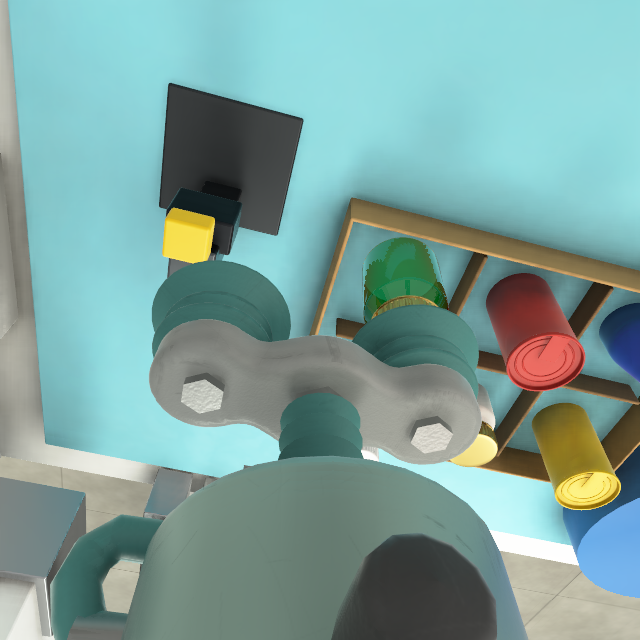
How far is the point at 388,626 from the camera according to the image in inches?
1.60

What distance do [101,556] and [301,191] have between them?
386 millimetres

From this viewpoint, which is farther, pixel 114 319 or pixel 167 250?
pixel 114 319

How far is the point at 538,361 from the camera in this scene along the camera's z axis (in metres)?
0.420

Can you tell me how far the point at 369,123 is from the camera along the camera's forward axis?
15.78 inches

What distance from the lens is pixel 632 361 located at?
455 millimetres

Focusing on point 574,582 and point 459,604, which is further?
point 574,582

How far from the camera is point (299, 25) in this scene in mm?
365

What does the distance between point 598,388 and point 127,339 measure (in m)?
0.457

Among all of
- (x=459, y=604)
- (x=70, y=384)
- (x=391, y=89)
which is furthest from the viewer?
(x=70, y=384)

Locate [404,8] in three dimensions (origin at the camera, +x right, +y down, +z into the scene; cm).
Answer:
(5.5, -20.3, 35.6)

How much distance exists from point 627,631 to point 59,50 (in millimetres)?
3365

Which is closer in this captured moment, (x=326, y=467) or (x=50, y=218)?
(x=326, y=467)

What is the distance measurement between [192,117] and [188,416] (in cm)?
34.2

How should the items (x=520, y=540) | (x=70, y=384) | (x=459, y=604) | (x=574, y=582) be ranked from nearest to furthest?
1. (x=459, y=604)
2. (x=70, y=384)
3. (x=520, y=540)
4. (x=574, y=582)

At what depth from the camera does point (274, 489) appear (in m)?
0.064

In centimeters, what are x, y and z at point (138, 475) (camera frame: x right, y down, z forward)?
(-23.6, 20.2, 70.9)

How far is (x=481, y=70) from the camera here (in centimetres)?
37.6

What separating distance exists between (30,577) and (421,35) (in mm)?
537

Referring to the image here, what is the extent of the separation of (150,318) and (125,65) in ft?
0.734

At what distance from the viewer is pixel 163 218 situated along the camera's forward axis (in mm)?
455

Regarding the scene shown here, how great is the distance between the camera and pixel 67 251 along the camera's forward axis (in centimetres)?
47.9

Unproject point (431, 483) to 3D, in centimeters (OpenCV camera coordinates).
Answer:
(1.4, 2.1, 6.9)
